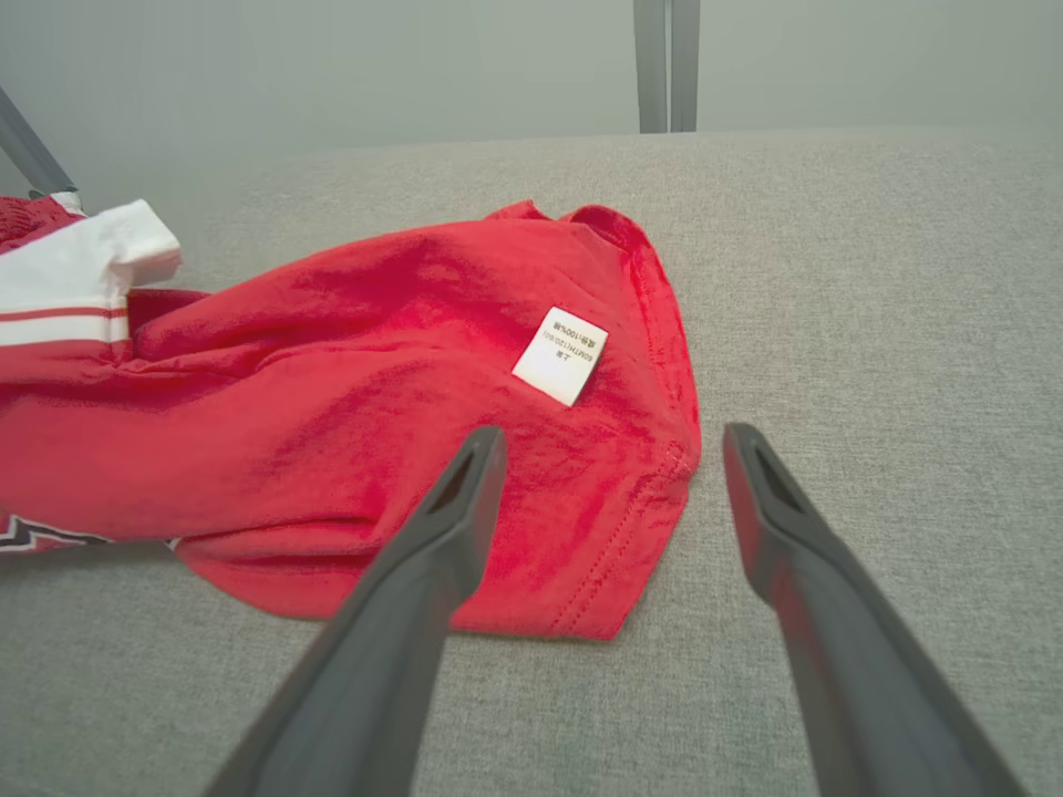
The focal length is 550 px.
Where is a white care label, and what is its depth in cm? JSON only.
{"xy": [557, 361], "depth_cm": 20.8}
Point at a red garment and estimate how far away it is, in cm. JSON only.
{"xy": [247, 430], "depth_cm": 19.7}
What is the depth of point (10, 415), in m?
0.205
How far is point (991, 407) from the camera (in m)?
0.213
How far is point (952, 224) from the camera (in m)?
0.295
